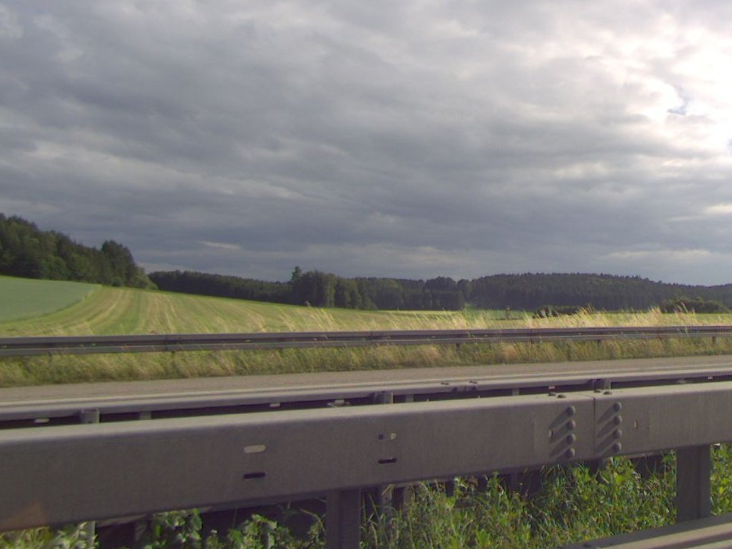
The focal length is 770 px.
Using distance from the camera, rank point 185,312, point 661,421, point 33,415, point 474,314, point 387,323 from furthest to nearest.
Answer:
1. point 474,314
2. point 387,323
3. point 185,312
4. point 33,415
5. point 661,421

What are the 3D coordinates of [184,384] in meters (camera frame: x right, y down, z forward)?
(-2.73, 1.65, 12.66)

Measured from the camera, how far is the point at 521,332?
17.9 meters

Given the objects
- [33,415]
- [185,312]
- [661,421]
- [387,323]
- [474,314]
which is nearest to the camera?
[661,421]

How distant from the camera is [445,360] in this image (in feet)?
53.7

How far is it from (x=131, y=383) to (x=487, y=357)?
24.9ft

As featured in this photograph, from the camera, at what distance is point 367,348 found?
1658 centimetres

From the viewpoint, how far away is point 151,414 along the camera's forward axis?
10.2m

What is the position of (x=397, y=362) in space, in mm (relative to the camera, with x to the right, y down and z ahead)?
(681, 1756, 16204)

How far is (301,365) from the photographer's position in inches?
617

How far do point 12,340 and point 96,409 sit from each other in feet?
15.1

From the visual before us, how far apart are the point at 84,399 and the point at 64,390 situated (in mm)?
1061

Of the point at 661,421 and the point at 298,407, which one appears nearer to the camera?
the point at 661,421

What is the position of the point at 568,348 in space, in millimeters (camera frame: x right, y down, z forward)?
(4876, 1735, 18038)

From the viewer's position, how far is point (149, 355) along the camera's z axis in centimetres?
1499

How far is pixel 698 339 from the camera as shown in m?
19.9

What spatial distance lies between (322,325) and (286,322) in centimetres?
72

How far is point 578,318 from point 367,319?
18.6 feet

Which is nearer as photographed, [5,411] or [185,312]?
[5,411]

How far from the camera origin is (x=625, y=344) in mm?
18696

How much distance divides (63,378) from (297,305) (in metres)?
4.57

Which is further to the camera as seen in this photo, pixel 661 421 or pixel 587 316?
pixel 587 316

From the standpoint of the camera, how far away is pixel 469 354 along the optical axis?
17116mm
